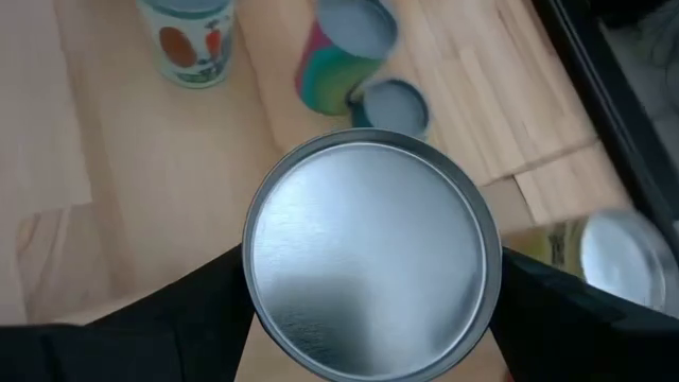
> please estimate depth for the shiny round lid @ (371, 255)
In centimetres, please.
About 9.1 cm
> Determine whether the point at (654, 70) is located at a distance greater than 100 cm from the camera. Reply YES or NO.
YES
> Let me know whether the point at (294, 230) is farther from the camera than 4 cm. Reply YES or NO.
YES
